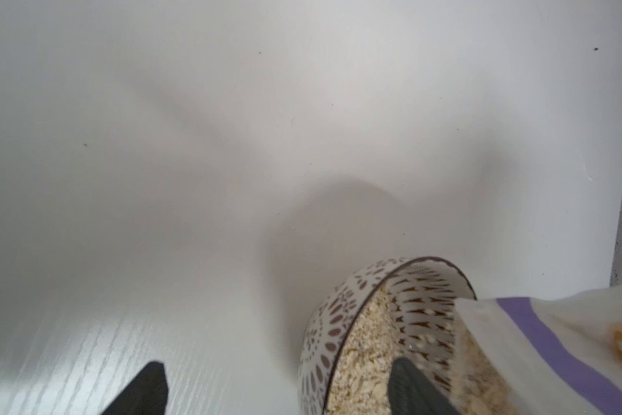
Based on this wrist cam shot, is the bowl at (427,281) left of where the TCP is now?
1: No
2: Yes
Answer: 1
Does the TCP fall short of the bowl after 13 cm along its heading?
1: No
2: Yes
Answer: 1
